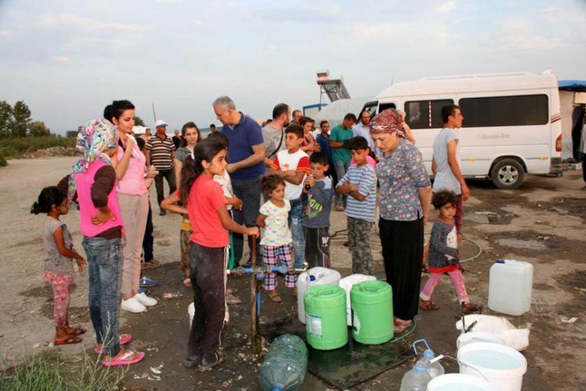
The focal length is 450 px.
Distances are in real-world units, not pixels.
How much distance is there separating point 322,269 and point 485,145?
344 inches

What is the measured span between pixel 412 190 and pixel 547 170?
898cm

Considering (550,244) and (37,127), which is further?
(37,127)

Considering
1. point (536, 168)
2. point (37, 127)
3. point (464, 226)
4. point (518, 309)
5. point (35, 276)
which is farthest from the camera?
point (37, 127)

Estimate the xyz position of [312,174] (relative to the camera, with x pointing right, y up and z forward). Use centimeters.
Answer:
(23, 24, 517)

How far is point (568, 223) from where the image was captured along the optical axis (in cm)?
797

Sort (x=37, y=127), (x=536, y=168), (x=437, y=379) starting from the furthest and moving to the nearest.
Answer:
(x=37, y=127), (x=536, y=168), (x=437, y=379)

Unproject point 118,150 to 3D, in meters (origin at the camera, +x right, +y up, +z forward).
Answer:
(-1.70, 0.44, 4.38)

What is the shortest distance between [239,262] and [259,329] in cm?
184

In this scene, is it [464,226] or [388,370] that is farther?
[464,226]

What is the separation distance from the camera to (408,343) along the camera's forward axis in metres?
3.90

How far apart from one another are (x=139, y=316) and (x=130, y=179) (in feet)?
4.73

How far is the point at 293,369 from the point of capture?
10.4 feet

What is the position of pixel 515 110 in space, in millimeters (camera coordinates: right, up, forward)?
(5537, 2112, 11141)

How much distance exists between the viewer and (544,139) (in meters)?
11.1

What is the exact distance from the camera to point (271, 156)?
610 cm

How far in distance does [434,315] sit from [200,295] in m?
2.36

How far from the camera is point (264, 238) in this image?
4.77 meters

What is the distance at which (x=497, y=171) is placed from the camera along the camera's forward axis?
11.5 metres

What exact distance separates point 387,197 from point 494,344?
1.53 meters

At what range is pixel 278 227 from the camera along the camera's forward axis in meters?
4.73

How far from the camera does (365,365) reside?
357 cm

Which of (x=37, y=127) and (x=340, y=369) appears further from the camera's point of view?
(x=37, y=127)
